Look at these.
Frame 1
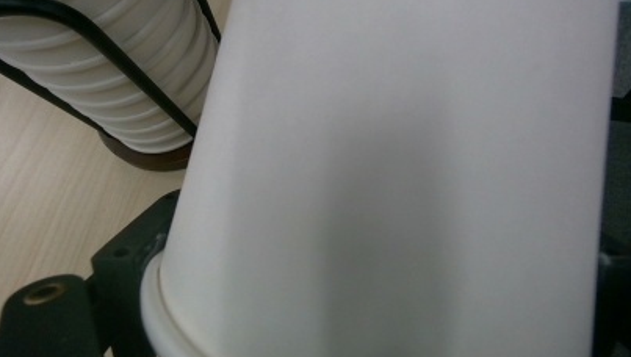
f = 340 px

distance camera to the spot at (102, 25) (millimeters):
122
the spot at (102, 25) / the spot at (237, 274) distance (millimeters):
115
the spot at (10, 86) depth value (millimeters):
254
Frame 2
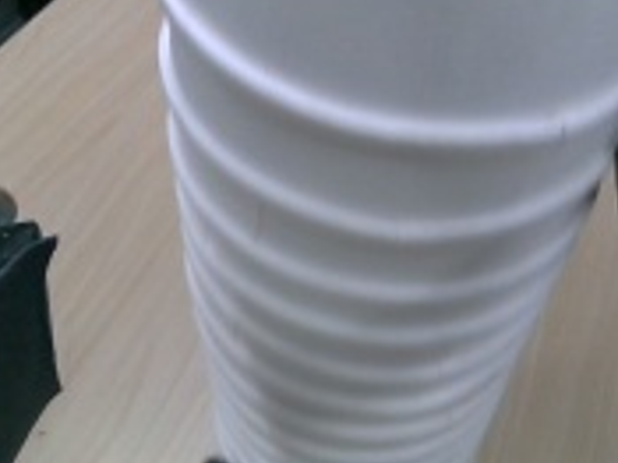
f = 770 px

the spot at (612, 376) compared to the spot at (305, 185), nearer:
spot at (305, 185)
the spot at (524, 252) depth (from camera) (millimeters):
133
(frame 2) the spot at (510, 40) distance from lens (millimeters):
97
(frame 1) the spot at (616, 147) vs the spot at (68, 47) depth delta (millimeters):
193
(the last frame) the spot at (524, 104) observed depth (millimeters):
105
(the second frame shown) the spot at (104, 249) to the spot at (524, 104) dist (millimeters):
366
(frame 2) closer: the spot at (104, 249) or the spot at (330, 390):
spot at (330, 390)
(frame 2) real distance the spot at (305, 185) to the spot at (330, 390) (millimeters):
61
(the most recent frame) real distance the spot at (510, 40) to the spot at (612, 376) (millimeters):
354
